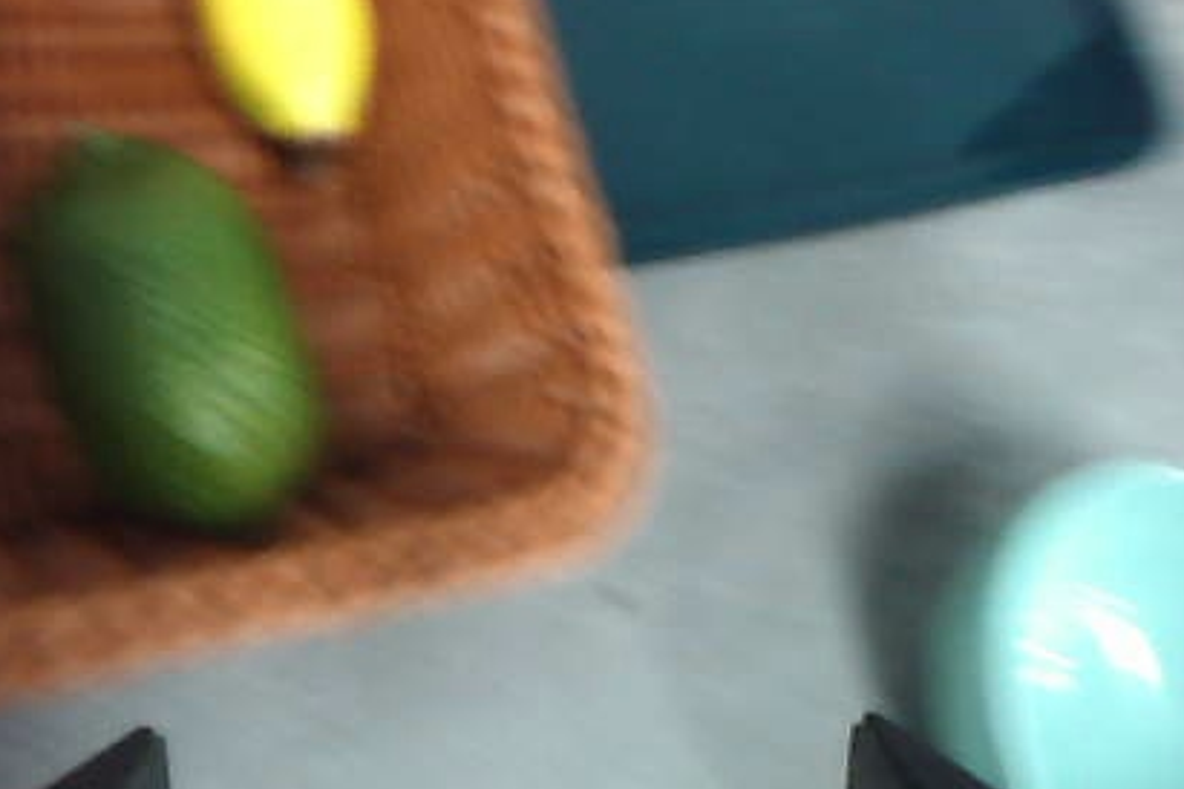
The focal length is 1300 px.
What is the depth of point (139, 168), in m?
0.262
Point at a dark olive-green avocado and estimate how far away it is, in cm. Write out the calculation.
Location: (177, 349)
Endpoints: (100, 133), (236, 528)
Size in pixels = sqrt((236 - 100)^2 + (528 - 133)^2) = 418 px
True size: about 8.6 cm
Distance = focal length * true size / size in pixels = 1300 * 8.6 / 418 = 26.7 cm
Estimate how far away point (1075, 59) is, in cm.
43.5
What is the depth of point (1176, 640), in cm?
38.1
